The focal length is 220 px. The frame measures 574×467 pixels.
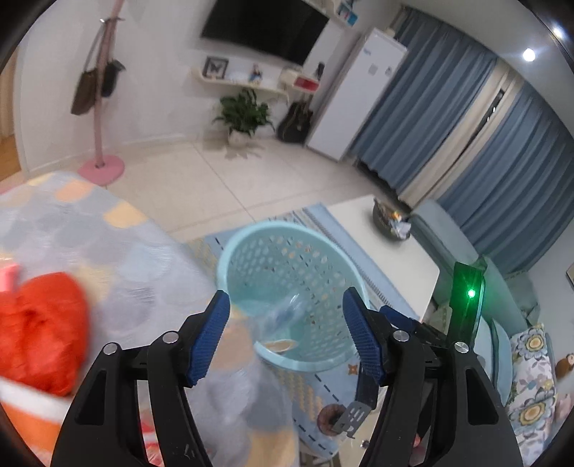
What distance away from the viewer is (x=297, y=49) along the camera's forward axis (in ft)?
4.686

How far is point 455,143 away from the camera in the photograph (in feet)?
5.743

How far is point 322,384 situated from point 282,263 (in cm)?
31.9

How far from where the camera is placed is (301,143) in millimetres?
2495

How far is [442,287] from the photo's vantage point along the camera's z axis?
1.419 m

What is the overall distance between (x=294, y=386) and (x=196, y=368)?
0.473m

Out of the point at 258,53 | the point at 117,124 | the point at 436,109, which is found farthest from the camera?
the point at 436,109

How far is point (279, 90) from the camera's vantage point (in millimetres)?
1738

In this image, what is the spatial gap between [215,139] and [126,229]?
1.926 metres

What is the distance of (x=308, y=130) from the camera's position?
242.2 cm

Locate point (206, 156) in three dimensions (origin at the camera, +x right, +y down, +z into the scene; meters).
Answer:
(-0.644, -0.639, 1.580)

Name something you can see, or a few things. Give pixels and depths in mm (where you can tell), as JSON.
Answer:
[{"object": "pale blue perforated basket", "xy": [323, 362], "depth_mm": 256}, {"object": "clear plastic bottle", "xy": [287, 311]}, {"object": "crumpled red bag", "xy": [39, 331]}, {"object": "small cup", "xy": [279, 346]}, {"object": "patterned blanket", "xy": [89, 222]}]

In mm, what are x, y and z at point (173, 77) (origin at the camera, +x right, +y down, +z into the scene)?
(-806, -1123, 1084)

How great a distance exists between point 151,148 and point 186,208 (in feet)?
2.382

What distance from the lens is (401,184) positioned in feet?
7.885

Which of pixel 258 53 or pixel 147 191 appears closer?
pixel 147 191

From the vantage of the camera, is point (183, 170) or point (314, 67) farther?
point (314, 67)

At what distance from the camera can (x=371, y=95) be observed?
1907 millimetres
